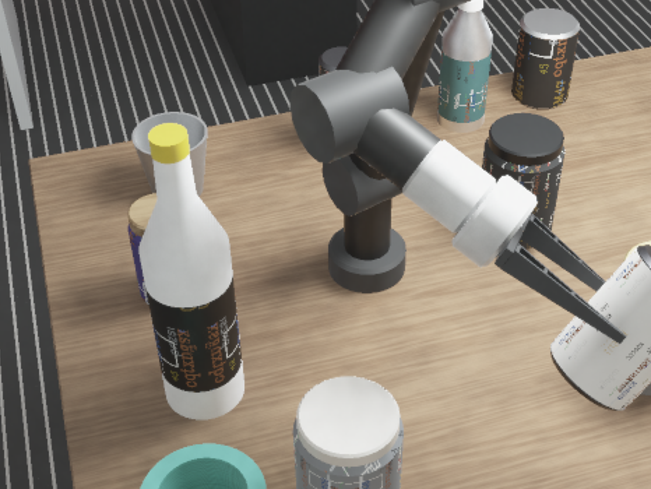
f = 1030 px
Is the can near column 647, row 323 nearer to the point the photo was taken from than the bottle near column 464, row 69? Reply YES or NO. YES.
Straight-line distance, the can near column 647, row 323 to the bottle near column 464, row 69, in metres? 0.58 m.
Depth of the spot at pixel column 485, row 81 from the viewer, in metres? 1.26 m.
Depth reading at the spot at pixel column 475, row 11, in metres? 1.21 m.
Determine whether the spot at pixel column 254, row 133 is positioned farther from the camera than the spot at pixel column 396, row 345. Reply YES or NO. YES.
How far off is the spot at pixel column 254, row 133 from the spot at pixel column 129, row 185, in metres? 0.18 m.
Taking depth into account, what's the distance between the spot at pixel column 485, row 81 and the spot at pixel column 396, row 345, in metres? 0.40 m.
